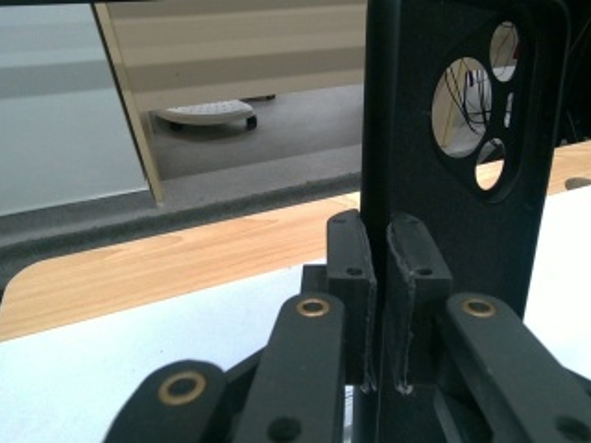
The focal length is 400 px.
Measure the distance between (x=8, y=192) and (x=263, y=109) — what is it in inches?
44.46

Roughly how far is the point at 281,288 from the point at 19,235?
1.32 m

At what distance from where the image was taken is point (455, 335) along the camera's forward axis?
0.07 meters

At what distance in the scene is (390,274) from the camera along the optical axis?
9.3 cm

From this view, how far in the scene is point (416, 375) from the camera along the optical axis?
0.08m

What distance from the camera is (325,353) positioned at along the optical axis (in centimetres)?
6.1

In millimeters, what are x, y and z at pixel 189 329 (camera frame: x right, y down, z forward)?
(-68, 70, 265)

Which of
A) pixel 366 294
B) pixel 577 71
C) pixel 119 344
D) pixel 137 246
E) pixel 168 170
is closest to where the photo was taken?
pixel 366 294

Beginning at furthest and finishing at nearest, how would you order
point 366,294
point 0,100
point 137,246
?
point 0,100 → point 137,246 → point 366,294

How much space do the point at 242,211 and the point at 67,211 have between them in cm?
58.1

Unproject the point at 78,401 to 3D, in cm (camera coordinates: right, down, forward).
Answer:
(-11.9, 9.9, 23.1)

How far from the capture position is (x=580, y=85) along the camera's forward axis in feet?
4.05

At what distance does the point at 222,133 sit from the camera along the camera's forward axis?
1.82 metres

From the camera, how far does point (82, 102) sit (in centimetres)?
114.4

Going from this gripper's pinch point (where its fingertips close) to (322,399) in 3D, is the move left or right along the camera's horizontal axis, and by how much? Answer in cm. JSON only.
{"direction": "left", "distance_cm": 1.7}

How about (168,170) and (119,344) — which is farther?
(168,170)

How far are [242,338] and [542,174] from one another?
0.19 m

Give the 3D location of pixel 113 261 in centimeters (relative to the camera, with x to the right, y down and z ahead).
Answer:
(-14.8, 3.3, 34.3)

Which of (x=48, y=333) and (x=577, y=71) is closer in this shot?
(x=48, y=333)

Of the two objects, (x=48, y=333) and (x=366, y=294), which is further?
(x=48, y=333)

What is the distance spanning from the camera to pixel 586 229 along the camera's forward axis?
0.33 m

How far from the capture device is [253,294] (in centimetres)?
28.7

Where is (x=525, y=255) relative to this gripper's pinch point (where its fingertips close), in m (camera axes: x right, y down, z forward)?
(0.080, 0.008, 0.053)

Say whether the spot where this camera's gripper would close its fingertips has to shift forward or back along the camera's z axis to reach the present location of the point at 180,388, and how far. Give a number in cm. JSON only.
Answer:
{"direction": "back", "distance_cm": 5.4}

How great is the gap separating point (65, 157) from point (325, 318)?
1349mm

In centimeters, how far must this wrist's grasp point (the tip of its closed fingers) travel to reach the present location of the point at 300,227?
25.9
